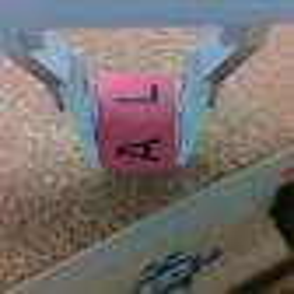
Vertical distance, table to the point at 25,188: 0.0 cm
